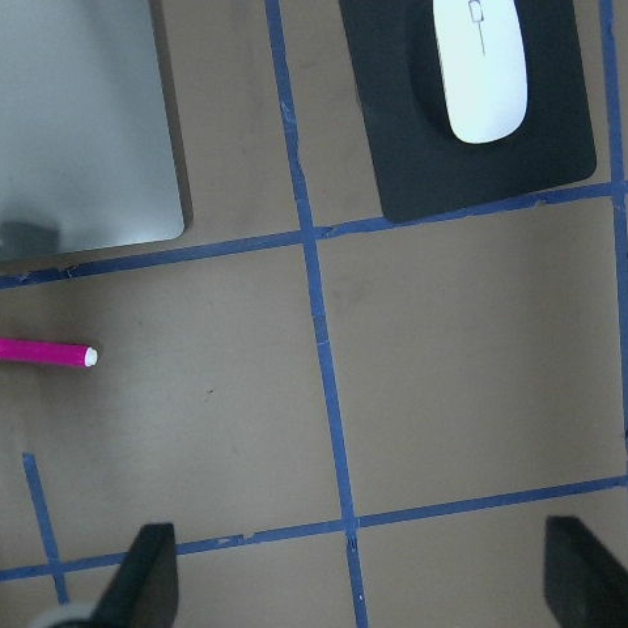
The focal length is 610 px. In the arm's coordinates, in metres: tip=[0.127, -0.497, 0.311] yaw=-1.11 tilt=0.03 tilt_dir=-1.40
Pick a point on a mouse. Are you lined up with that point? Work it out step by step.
Mouse: pixel (479, 32)
Spot straight below the gripper: (318, 344)
Gap right in the picture ≈ 0.114 m
Gap up in the picture ≈ 0.218 m
Picture right, in the arm's axes = (cos(yaw), sin(yaw)) = (cos(-1.11), sin(-1.11)) = (0.445, -0.896)
Picture up, in the arm's axes = (-sin(yaw), cos(yaw)) = (0.896, 0.445)
Move = gap right · picture right + gap up · picture up = 0.114 · (0.445, -0.896) + 0.218 · (0.896, 0.445) = (0.246, -0.005) m
New position = tip + move = (0.127, -0.497) + (0.246, -0.005) = (0.373, -0.502) m
Length of the move = √(0.246² + (-0.005)²) = 0.246 m
Lined up (within 0.02 m)? 0.246 ≥ 0.02, so no
